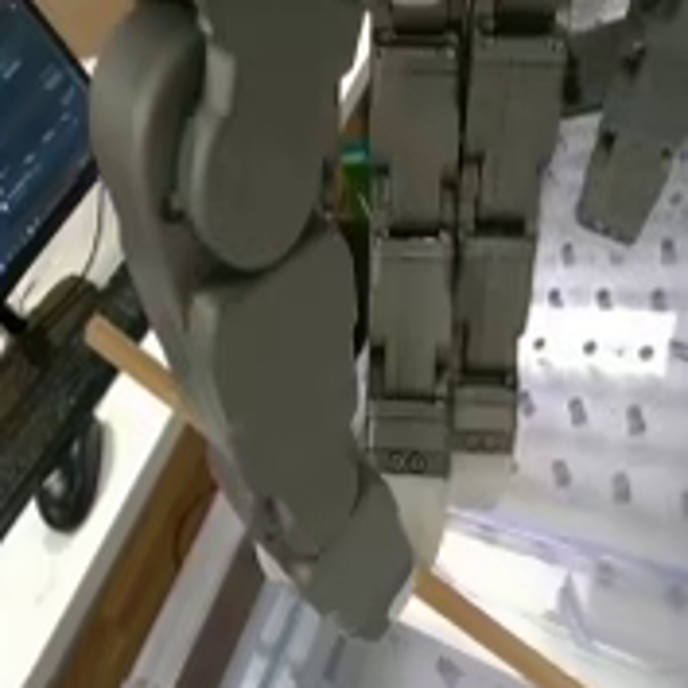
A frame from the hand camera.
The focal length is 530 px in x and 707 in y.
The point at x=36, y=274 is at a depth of 101.8 centimeters.
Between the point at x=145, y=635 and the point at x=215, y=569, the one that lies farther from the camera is the point at x=145, y=635.
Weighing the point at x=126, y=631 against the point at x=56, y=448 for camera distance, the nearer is the point at x=56, y=448.
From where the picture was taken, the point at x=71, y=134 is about 81.7 centimeters away.
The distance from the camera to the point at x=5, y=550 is 58.8 centimeters.
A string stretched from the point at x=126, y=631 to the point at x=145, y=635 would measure 8.6 centimeters.
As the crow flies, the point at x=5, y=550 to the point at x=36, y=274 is 54.1 centimeters.
